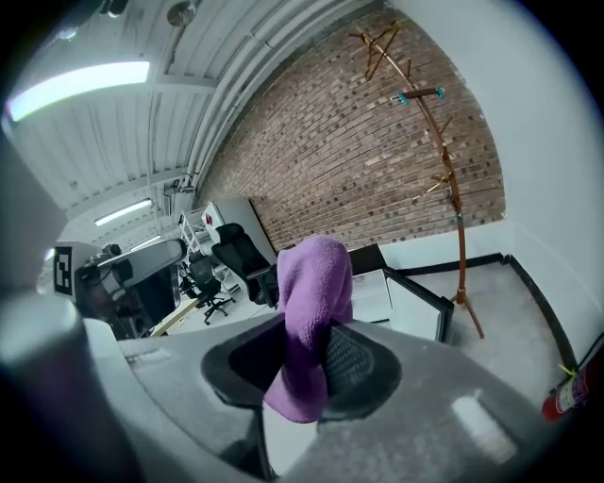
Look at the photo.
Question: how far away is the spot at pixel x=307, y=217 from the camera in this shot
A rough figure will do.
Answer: 155 cm

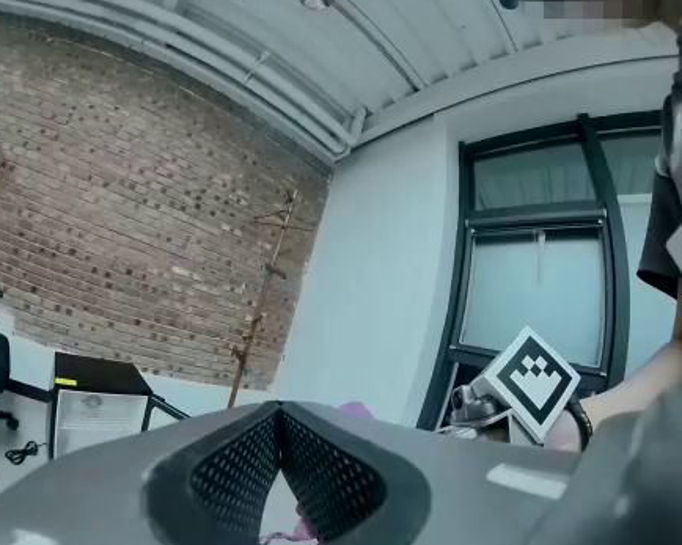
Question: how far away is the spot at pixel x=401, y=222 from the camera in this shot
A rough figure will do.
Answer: 154 cm

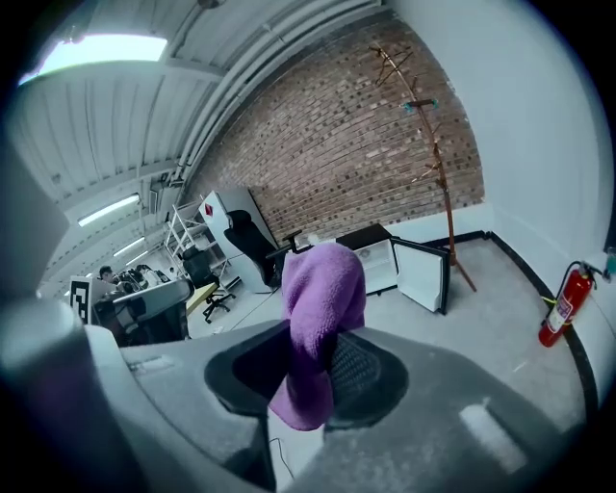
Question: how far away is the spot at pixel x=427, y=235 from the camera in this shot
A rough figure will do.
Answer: 122 cm

